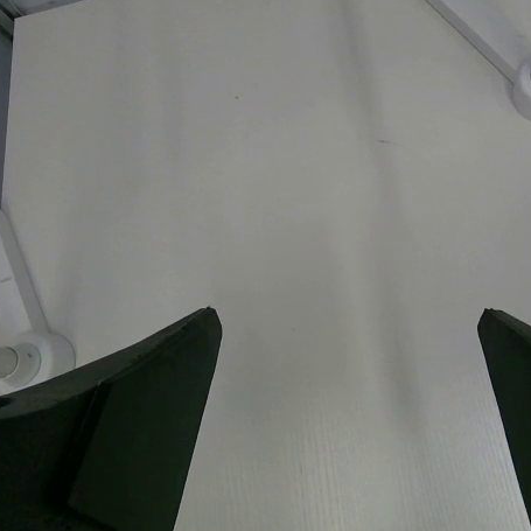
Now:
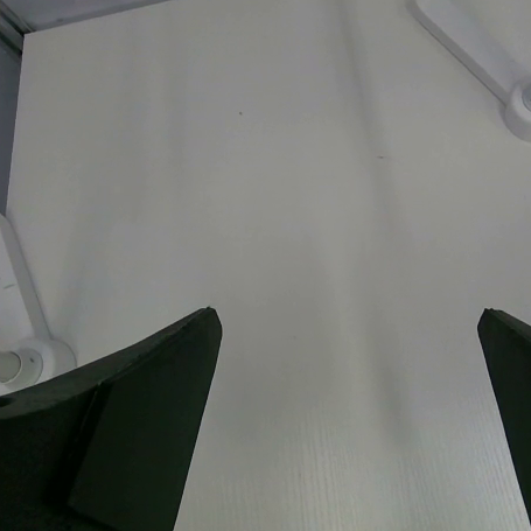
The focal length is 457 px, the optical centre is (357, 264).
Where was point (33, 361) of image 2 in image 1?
[31, 356]
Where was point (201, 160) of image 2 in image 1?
[197, 148]
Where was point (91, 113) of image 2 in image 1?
[85, 101]
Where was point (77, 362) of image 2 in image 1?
[76, 358]
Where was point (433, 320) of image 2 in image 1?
[437, 311]
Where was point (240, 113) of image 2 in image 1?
[237, 98]
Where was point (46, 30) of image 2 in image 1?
[36, 14]
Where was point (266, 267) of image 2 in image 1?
[265, 258]
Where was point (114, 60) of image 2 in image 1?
[107, 44]
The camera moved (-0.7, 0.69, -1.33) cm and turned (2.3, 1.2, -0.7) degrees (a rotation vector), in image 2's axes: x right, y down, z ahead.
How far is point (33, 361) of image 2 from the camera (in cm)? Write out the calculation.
Same point in image 1: (31, 356)
Lens distortion: too large to triangulate
Depth by eye: about 38.3 cm
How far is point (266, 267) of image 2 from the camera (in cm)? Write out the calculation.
Same point in image 1: (265, 258)
Lens distortion: small
With the camera's turn undone = (265, 258) rotated by (-2.3, -1.2, 0.7) degrees = (255, 275)
Parallax in x = 255 - 266 = -11 px
Pixels from centre = 255 - 357 = -102 px
Depth = (focal length * move right - pixels from centre * move ahead) / parallax = (457 * (-0.7) - (-102) * (-1.33)) / (-11) = (-319.9 - 135.66) / (-11) = -455.56 / (-11) = 41.4 cm
